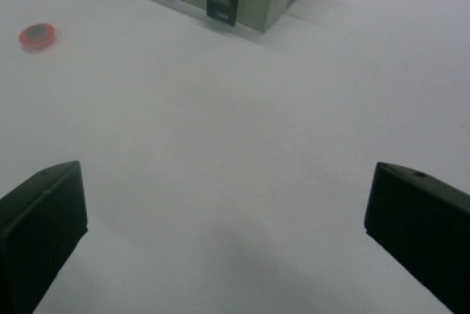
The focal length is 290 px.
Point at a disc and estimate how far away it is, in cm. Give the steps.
Pixel: (36, 36)
Edges: (20, 43), (55, 31)
Size in pixels = √((55 - 20)² + (43 - 31)²) = 37 px
Actual size ≈ 3.0 cm
Depth = focal length · actual size / size in pixels = 290 · 3.0 / 37 = 23.5 cm
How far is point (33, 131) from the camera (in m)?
0.20
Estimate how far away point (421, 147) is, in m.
0.18
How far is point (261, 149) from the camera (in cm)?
18.0
